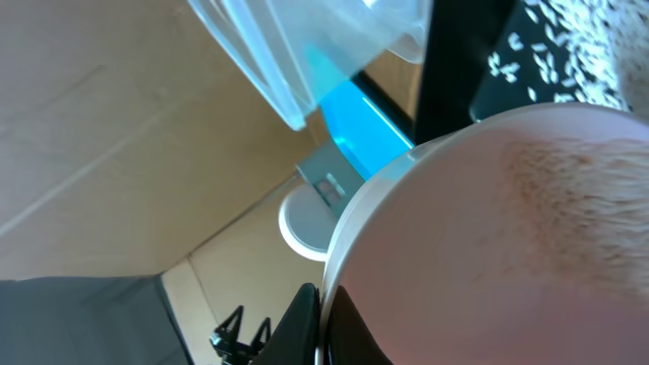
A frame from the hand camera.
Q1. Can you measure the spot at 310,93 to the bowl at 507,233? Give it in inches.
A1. about 4.4in

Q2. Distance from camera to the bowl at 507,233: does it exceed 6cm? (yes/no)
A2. yes

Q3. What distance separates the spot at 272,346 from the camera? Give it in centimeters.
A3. about 6.1cm

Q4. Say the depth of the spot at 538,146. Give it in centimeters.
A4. about 10.2cm

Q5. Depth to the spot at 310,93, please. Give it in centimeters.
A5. about 17.4cm

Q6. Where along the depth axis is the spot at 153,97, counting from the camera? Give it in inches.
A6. about 23.6in

